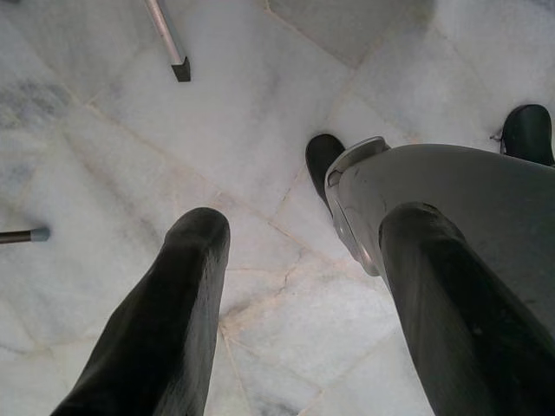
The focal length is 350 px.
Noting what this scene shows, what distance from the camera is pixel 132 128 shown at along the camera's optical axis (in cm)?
59.0

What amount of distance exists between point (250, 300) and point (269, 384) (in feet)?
0.588

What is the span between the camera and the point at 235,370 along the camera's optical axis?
26.77 inches

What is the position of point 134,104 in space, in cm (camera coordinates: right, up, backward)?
(-24.5, 18.1, -58.0)

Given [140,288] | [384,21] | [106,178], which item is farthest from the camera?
[106,178]

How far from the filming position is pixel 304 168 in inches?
23.20

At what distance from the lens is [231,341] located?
0.667m

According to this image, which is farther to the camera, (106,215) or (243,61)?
(106,215)

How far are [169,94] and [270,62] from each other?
172 mm

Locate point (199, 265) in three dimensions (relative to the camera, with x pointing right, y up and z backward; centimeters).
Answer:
(-1.7, -1.1, -7.2)

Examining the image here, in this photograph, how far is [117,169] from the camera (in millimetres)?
607

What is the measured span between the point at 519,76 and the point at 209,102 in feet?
1.605

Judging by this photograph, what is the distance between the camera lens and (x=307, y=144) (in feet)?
1.904

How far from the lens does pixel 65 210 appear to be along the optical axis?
0.630m

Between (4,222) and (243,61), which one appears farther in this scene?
(4,222)

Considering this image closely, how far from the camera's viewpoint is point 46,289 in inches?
26.37

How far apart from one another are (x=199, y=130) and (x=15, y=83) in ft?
1.060
